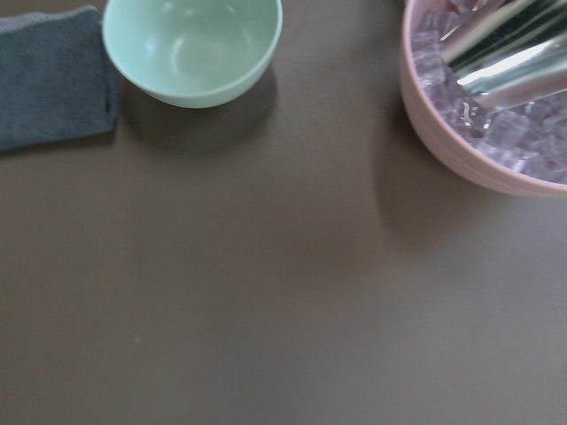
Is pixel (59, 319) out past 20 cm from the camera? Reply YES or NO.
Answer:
YES
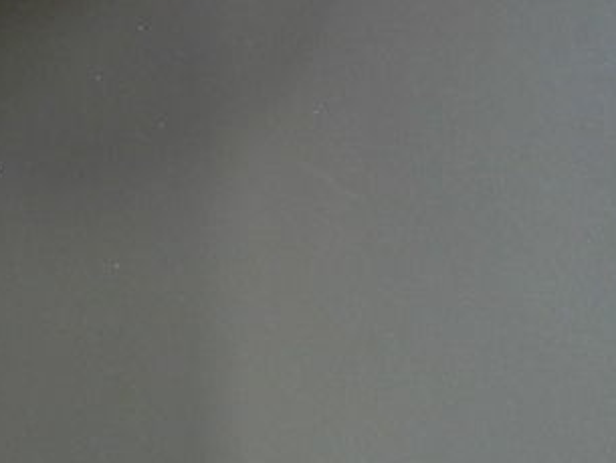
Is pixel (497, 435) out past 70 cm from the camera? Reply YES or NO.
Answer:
NO
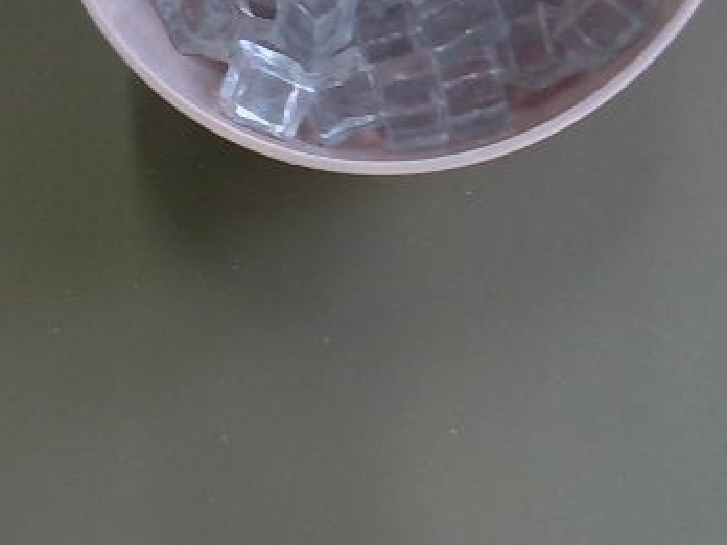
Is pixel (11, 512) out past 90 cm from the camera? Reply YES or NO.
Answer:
NO
